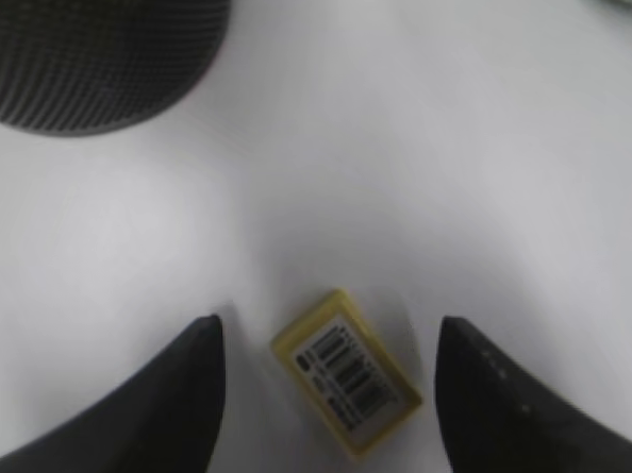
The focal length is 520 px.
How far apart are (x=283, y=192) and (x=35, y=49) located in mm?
65

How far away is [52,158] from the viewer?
0.128 metres

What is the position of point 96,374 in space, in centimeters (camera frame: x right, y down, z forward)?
(-5.2, 3.3, 12.7)

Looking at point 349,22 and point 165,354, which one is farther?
point 349,22

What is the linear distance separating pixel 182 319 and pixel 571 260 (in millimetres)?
103

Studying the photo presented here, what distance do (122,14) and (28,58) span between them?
17mm

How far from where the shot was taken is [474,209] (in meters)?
0.139

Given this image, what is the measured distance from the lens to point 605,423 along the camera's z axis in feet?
0.461

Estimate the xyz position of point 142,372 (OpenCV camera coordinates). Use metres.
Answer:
(-0.030, 0.024, 0.093)

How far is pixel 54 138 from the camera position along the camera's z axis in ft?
0.420

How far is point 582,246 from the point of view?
0.464 feet

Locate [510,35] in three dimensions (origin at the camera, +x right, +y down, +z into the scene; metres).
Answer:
(0.053, -0.055, 0.142)

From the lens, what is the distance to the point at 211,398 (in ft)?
0.357

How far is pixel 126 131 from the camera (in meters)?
0.130

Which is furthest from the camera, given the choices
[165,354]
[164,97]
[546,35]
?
[546,35]

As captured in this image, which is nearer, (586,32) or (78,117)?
(78,117)

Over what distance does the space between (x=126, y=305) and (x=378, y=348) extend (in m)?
0.061

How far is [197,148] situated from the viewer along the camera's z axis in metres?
0.131

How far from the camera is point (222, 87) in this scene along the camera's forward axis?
0.132 m

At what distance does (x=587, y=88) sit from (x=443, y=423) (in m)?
0.098

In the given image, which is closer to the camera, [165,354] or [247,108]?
[165,354]

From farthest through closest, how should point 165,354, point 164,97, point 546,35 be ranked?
point 546,35, point 164,97, point 165,354

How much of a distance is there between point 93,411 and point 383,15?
0.378ft
